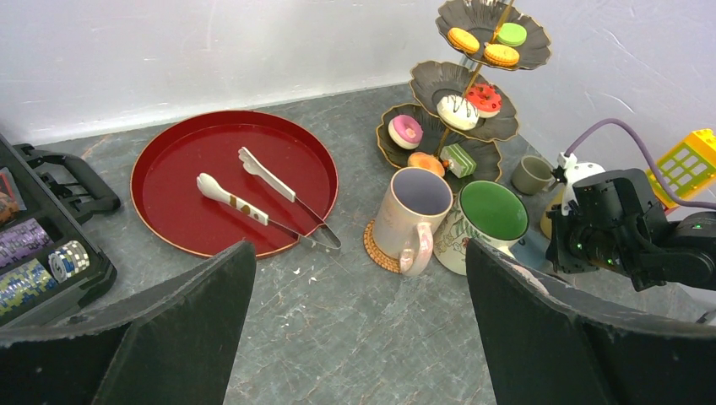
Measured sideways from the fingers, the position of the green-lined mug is 0.181 m right.
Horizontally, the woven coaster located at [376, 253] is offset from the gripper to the right.
